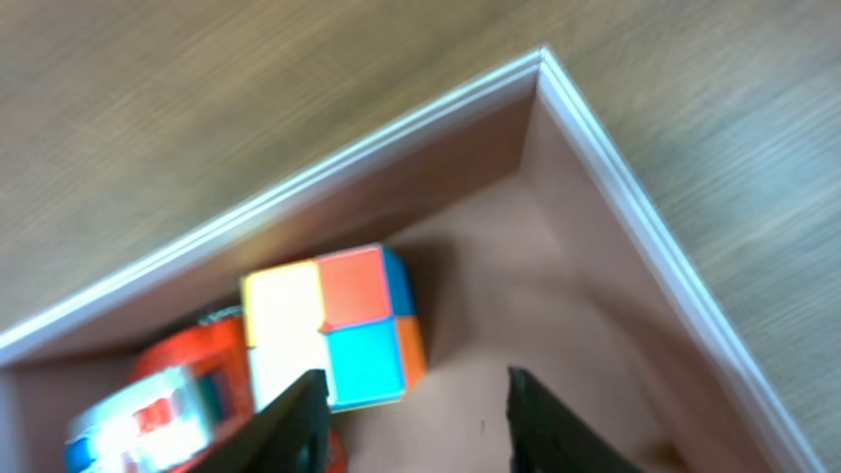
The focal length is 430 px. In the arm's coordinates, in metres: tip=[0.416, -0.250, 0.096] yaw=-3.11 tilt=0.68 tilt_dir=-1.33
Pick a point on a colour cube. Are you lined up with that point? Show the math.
Colour cube: at (331, 321)
Spot straight below the gripper: (455, 357)
Gap right in the image ~ -0.040 m
Gap up in the image ~ 0.015 m
Image right, in the arm's axes = (cos(yaw), sin(yaw)) = (cos(-3.11), sin(-3.11)) = (-1.000, -0.032)
Image up, in the arm's axes = (-sin(yaw), cos(yaw)) = (0.032, -1.000)
Move = gap right * image right + gap up * image up = -0.040 * (-1.000, -0.032) + 0.015 * (0.032, -1.000) = (0.040, -0.014) m
Target = tip + move = (0.416, -0.250) + (0.040, -0.014) = (0.456, -0.264) m
Distance to move = sqrt(0.040**2 + (-0.014)**2) = 0.042 m
Lined up (within 0.02 m)? 0.042 >= 0.02, so no
